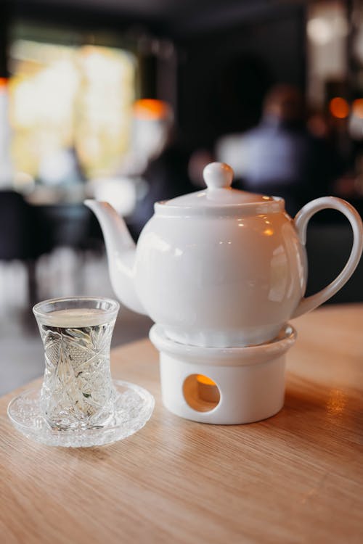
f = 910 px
<question>How far into the scene is the glass saucer @ x=113, y=431, counting from the camera?</question>
<answer>25.6 inches.</answer>
<question>I need to know if the point at x=176, y=466 is closer than 16 inches to the camera.</question>
<answer>No.</answer>
<question>Can you tell if the tea glass @ x=78, y=379 is more than 40 inches away from the camera?</question>
<answer>No.</answer>
